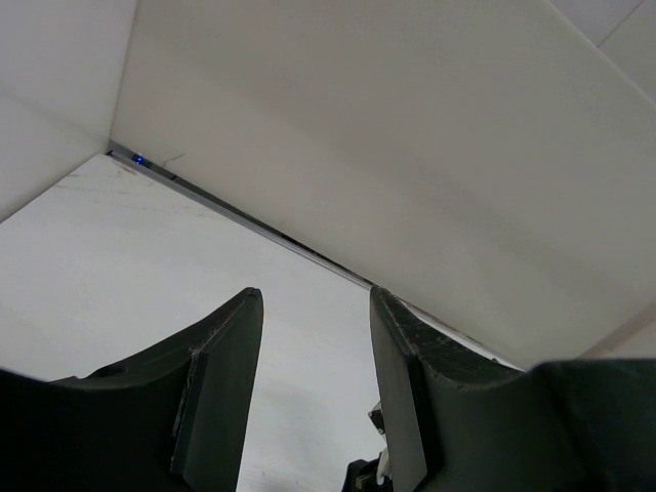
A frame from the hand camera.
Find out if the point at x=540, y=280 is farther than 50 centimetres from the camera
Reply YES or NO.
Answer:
YES
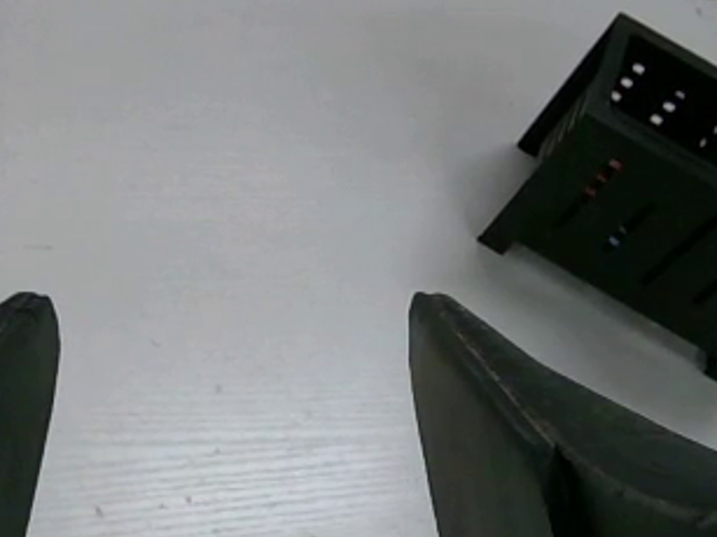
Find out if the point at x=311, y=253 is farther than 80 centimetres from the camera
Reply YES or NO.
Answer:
NO
